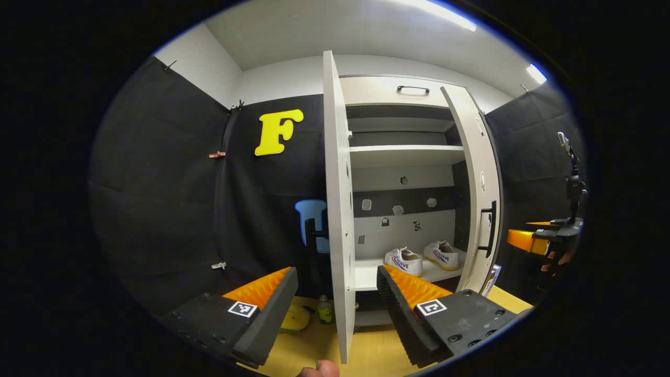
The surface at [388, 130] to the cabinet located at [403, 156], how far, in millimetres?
237mm
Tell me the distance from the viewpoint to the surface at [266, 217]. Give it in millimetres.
831mm
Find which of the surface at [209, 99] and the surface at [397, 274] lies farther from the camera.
the surface at [209, 99]
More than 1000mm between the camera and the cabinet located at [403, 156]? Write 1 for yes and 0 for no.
0
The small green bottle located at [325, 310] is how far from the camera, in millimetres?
525mm
